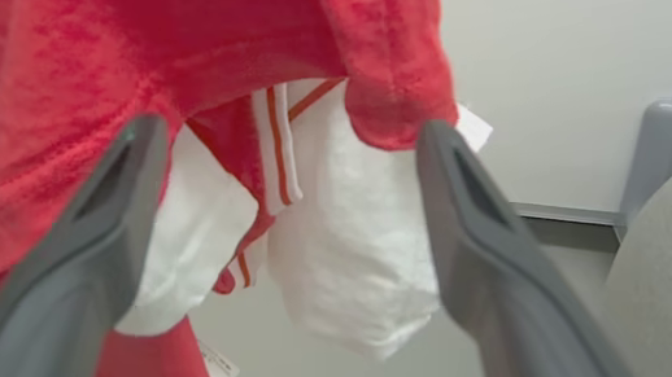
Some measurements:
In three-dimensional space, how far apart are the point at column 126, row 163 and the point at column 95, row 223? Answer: approx. 1.3 centimetres
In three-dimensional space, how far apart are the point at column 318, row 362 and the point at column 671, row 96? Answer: approx. 49.0 centimetres
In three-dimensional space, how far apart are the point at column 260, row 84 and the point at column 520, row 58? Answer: approx. 63.8 centimetres
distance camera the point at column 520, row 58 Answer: approx. 71.5 centimetres
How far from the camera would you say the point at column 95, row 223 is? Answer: approx. 8.1 centimetres
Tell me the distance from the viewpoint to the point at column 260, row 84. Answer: approx. 13.1 centimetres
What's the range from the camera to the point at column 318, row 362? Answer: approx. 72.5 centimetres
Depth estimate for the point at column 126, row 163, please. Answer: approx. 9.1 centimetres
